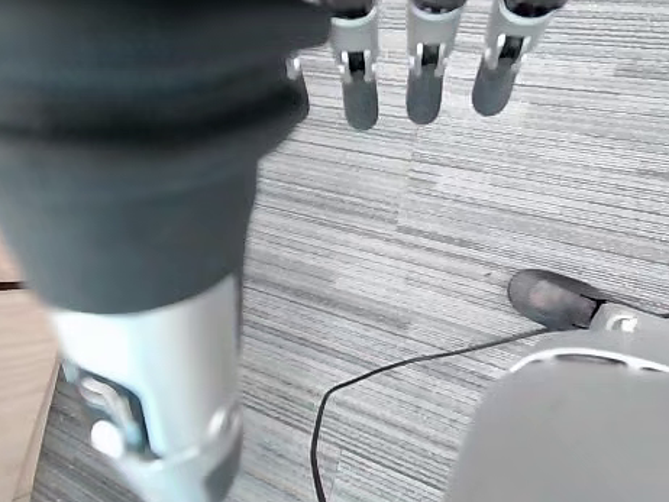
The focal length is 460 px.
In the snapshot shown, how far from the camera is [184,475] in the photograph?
0.294ft

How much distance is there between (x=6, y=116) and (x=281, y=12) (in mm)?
34

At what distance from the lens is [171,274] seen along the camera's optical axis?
6.7 cm

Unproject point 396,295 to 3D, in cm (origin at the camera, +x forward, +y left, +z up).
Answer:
(65.1, -8.8, -6.4)

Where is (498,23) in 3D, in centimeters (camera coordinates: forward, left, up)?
(13.2, -4.8, 6.6)

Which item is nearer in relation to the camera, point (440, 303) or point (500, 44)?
point (500, 44)

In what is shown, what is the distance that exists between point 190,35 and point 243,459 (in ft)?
2.536

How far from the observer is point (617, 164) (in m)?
0.564

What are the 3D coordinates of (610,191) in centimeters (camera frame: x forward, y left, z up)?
(56.5, -34.1, 7.4)

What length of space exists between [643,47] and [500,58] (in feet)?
1.852

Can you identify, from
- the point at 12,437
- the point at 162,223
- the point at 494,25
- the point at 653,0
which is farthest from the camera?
the point at 12,437

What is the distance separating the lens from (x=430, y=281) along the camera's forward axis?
2.077ft

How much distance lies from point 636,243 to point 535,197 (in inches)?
4.99

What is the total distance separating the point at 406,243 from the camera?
64.8 cm

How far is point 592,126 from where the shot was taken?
22.73 inches

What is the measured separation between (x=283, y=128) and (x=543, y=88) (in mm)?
638

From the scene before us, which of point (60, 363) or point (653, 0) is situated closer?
point (653, 0)

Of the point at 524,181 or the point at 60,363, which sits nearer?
the point at 524,181

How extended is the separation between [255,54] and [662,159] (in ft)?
2.106

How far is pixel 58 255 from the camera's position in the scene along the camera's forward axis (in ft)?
0.204

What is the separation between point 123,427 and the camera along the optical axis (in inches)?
3.13

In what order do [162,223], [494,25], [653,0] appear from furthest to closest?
[653,0], [494,25], [162,223]

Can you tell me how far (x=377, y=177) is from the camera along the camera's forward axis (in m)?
0.675
